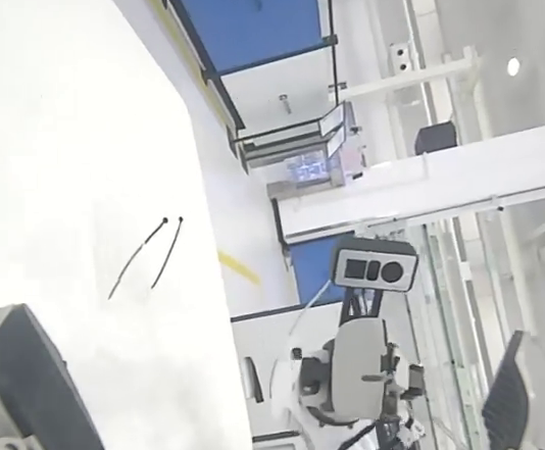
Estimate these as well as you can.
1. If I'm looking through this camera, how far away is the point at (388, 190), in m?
3.4
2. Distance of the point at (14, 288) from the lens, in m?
0.3
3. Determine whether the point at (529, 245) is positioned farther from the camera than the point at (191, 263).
yes
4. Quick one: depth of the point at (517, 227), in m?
5.1
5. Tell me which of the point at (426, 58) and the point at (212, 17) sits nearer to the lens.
point at (212, 17)
